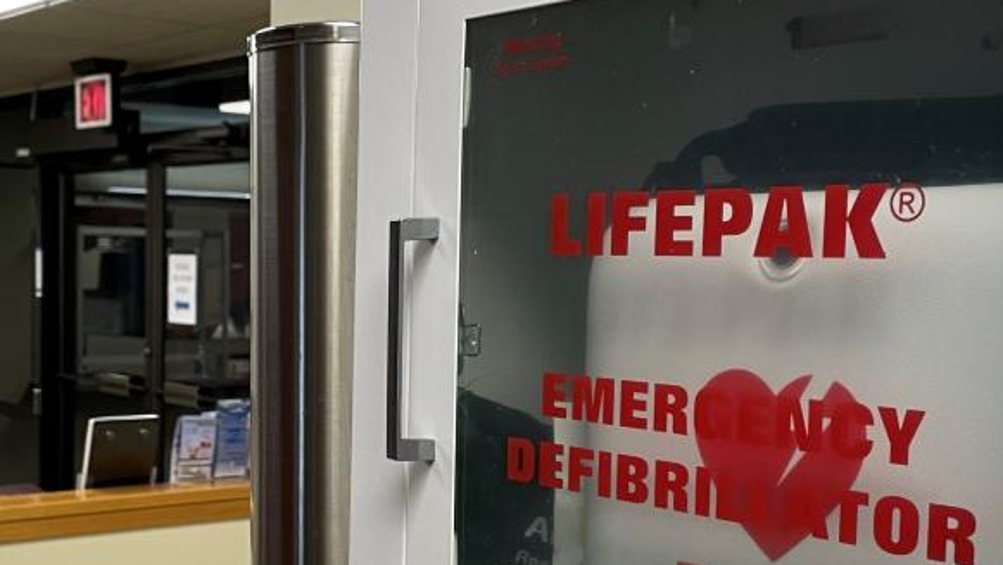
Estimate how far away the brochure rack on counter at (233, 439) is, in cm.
432.4
